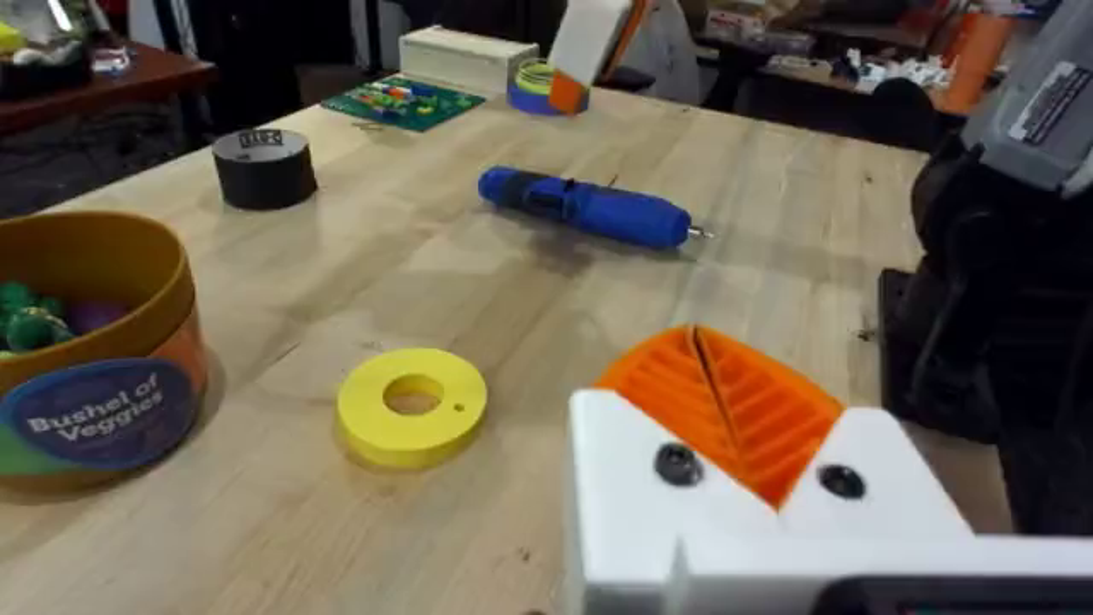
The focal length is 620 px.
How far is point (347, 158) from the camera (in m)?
0.691
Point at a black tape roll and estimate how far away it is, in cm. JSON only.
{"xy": [263, 156], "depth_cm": 57.2}
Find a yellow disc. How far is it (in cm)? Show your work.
Location: (400, 441)
Edges: (339, 408), (484, 408)
Apparent size = 484 - 339 = 145 px
Real size ≈ 8.4 cm
Depth = focal length × real size / apparent size = 620 × 8.4 / 145 = 35.9 cm
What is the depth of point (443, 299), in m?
0.485
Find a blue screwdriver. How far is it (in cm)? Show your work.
Location: (627, 216)
Edges: (478, 183), (712, 235)
Apparent size = √((712 - 478)² + (235 - 183)²) = 240 px
Real size ≈ 23.3 cm
Depth = focal length × real size / apparent size = 620 × 23.3 / 240 = 60.2 cm
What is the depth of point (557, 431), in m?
0.381
